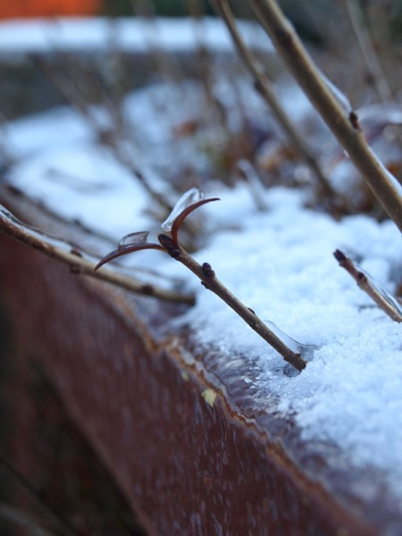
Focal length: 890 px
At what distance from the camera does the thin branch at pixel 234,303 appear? 25.3 cm.
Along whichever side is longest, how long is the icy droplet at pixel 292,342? 1.7 cm.
